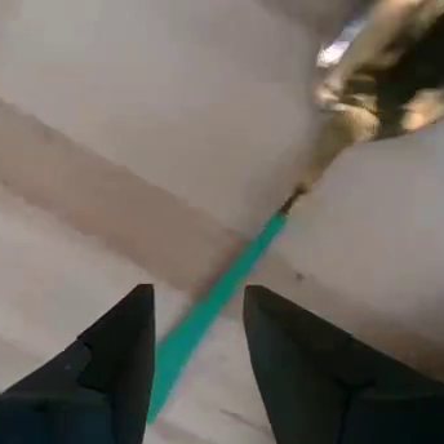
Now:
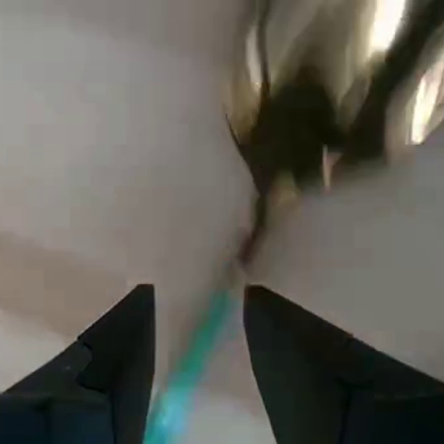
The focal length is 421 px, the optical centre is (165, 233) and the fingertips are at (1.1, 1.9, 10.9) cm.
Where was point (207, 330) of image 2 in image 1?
[246, 258]
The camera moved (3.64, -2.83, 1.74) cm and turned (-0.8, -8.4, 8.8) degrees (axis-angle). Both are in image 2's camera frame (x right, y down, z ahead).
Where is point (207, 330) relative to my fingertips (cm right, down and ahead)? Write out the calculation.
In image 1: (246, 258)
Lens distortion: small
With the camera's turn undone = (246, 258) rotated by (0.8, 8.4, -8.8) degrees = (315, 235)
Shift in x = 315 - 207 = 108 px
Pixels from centre = 315 - 165 = 150 px
Depth = (focal length * move right - pixels from centre * move ahead) / shift = (421 * 3.64 - 150 * 1.74) / 108 = (1532.44 - 261) / 108 = 1271.44 / 108 = 11.8 cm
Right of the camera = (x - centre x) * depth / focal length = (207 - 165) * 11.8 / 421 = 1.2 cm
Down from the camera = (y - centre y) * depth / focal length = (330 - 233) * 11.8 / 421 = 2.7 cm
From the fingertips = (right, down, depth) - fingertips = (1.2, 2.7, 11.8) - (1.1, 1.9, 10.9) = (0.1, 0.8, 0.9) cm
Between the fingers? maybe
